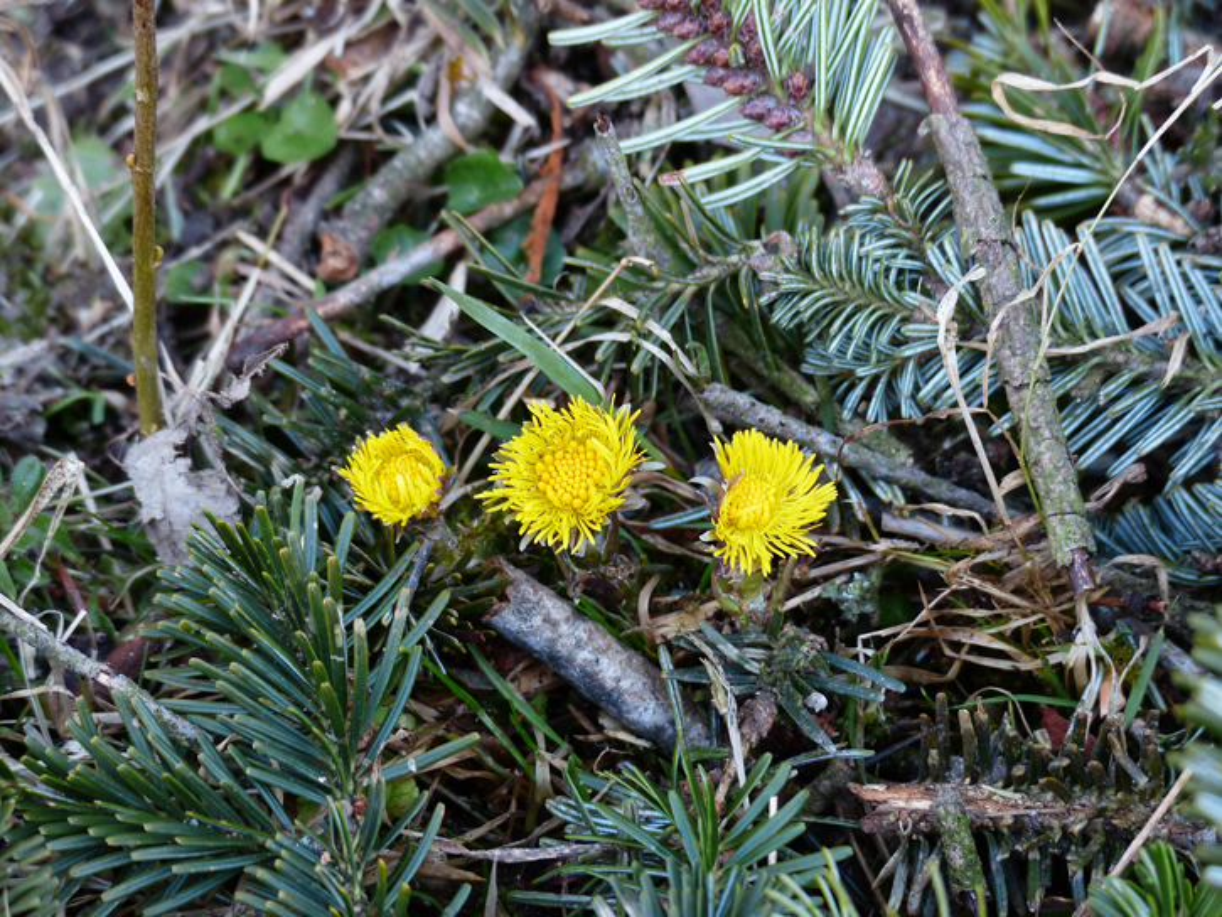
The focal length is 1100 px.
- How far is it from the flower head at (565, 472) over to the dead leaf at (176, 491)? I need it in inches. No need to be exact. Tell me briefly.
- It comes to 3 inches.
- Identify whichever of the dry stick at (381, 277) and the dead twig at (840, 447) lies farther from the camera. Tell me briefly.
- I think the dry stick.
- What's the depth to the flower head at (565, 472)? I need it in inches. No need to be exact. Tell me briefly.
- It's roughly 7 inches from the lens.
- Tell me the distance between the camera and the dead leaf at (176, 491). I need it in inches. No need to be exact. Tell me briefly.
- It's roughly 8 inches from the lens.
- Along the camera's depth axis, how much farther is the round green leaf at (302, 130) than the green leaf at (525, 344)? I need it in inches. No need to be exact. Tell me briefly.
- The gap is 2 inches.
